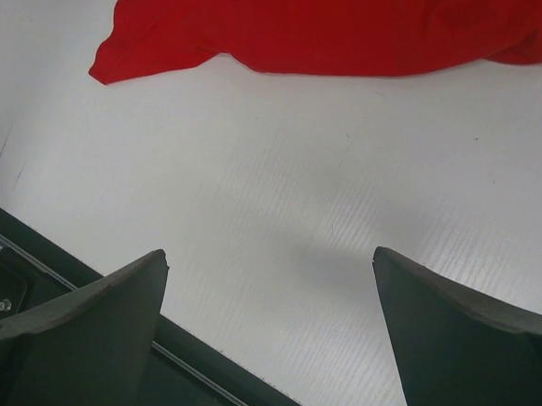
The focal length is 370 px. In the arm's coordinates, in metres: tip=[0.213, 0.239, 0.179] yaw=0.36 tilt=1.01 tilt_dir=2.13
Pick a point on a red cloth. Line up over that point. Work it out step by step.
Red cloth: at (315, 30)
Spot straight below the gripper: (330, 253)
Offset right in the image ≈ -0.006 m
Offset up in the image ≈ 0.191 m
Image right, in the arm's axes = (cos(yaw), sin(yaw)) = (cos(0.36), sin(0.36)) = (0.936, 0.352)
Image up, in the arm's axes = (-sin(yaw), cos(yaw)) = (-0.352, 0.936)
Move = offset right × image right + offset up × image up = -0.006 × (0.936, 0.352) + 0.191 × (-0.352, 0.936) = (-0.073, 0.177) m
New position = tip + move = (0.213, 0.239) + (-0.073, 0.177) = (0.140, 0.416) m
Length of the move = √((-0.073)² + 0.177²) = 0.191 m
Lined up before the move (within 0.02 m)? 0.191 ≥ 0.02, so no
